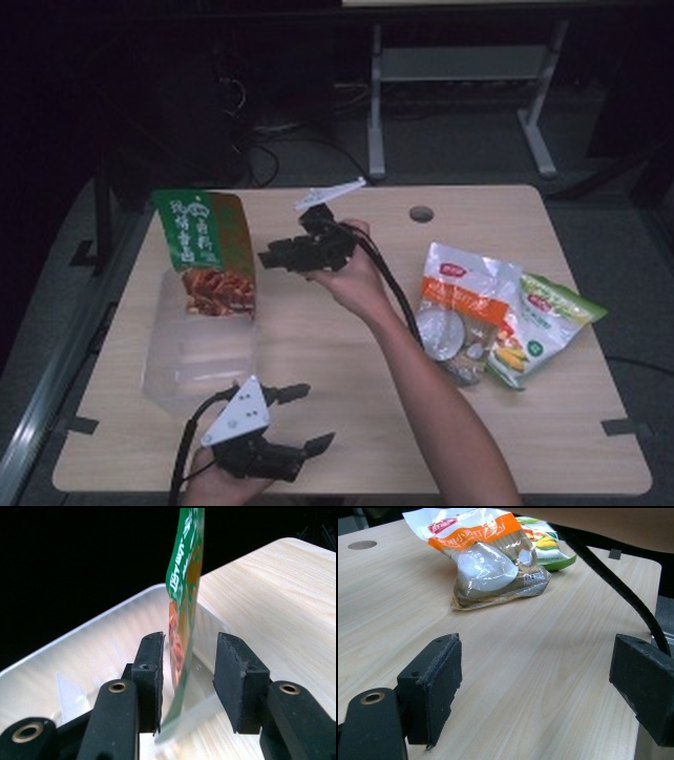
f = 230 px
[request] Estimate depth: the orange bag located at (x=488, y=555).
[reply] 31.4 cm
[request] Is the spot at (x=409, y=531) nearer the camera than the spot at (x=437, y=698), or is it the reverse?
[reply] the spot at (x=437, y=698)
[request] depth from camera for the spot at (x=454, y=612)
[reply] 28.4 cm
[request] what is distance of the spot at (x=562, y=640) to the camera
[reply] 24.8 cm
